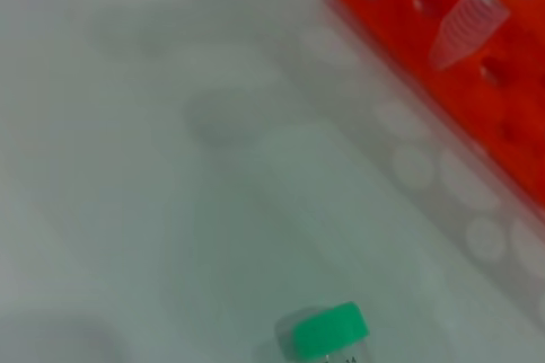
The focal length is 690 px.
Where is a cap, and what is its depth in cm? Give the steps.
Location: (336, 328)
Edges: (294, 345), (363, 317)
Apparent size = sqrt((363 - 294)^2 + (345 - 317)^2) = 74 px
Actual size ≈ 2.2 cm
Depth = focal length * actual size / apparent size = 690 * 2.2 / 74 = 20.5 cm
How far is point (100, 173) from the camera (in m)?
0.197
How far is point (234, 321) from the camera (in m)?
0.197
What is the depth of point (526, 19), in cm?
20.7
